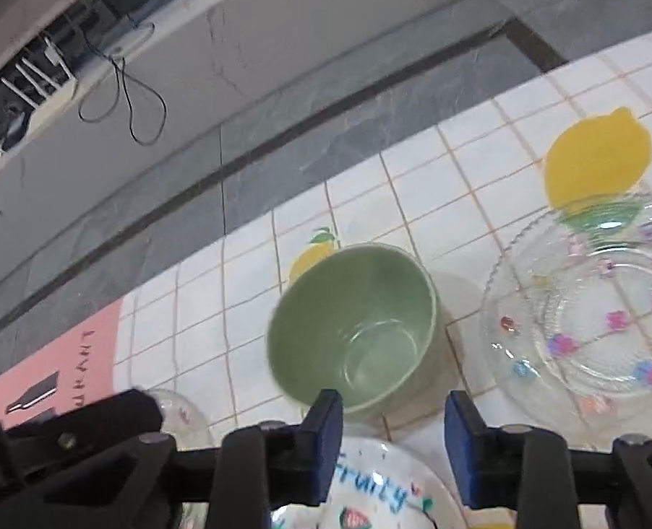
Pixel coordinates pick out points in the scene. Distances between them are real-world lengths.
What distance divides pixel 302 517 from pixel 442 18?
1239mm

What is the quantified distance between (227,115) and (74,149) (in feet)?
1.423

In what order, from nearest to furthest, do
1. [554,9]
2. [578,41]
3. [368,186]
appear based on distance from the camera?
[368,186], [578,41], [554,9]

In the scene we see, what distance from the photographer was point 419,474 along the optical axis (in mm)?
253

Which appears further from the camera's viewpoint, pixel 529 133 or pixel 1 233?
pixel 1 233

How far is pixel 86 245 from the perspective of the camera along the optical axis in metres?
1.425

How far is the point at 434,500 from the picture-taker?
0.242 metres

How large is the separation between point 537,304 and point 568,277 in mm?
23

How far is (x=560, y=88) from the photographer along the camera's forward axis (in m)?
0.365

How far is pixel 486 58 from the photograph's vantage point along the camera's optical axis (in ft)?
3.458

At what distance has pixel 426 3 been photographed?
4.054 ft

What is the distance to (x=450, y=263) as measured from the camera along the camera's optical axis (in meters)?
0.326

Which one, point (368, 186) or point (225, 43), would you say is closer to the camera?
point (368, 186)

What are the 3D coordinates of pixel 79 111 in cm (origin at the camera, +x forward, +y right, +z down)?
(127.0, -65.0, -39.4)

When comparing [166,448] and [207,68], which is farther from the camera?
[207,68]

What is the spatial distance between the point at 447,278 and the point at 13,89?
1.546 meters

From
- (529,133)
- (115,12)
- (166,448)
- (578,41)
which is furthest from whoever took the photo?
(115,12)

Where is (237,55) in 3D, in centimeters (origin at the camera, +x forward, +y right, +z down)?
(126.7, -22.9, -51.7)

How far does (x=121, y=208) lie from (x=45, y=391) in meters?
1.056

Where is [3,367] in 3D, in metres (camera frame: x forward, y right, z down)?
(1.349, -0.943, 0.287)

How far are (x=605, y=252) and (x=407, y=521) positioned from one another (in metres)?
0.181

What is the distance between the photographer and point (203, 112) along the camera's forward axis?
1360 millimetres

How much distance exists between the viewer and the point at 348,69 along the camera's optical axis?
126.7 cm
